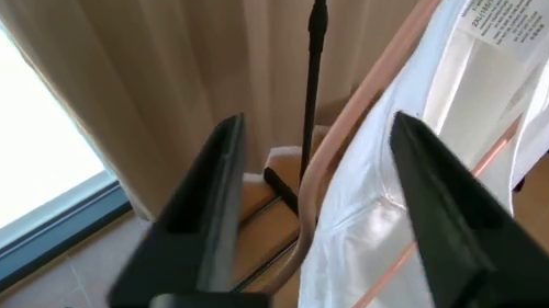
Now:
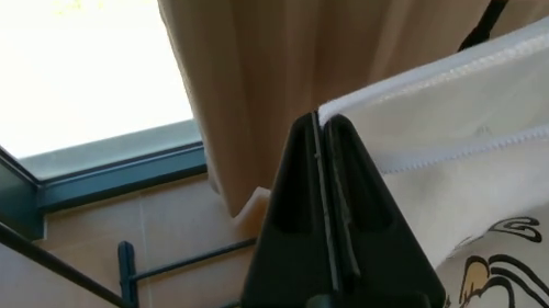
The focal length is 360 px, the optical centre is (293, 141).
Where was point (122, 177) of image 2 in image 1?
[41, 244]
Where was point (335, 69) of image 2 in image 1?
[221, 71]
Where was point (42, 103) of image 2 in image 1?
out of view
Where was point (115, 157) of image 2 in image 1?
[26, 227]
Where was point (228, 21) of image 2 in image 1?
[102, 52]
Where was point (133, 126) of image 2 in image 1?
[36, 189]
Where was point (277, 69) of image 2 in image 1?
[165, 85]
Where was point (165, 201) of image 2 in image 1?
[97, 251]
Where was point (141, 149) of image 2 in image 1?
[53, 210]
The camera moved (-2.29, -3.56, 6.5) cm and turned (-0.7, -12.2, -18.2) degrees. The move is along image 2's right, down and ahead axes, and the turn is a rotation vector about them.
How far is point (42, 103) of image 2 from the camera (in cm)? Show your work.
Same point in image 1: out of view, so can't triangulate
Estimated depth ≈ 107.7 cm
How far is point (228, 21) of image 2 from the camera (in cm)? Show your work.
Same point in image 1: (102, 52)
Lens distortion: small
With the camera's turn undone = (102, 52) rotated by (0.7, 12.2, 18.2) degrees = (224, 14)
Disparity in y = 14 − 21 = -7 px, too small to triangulate
Estimated depth ≈ 69.3 cm
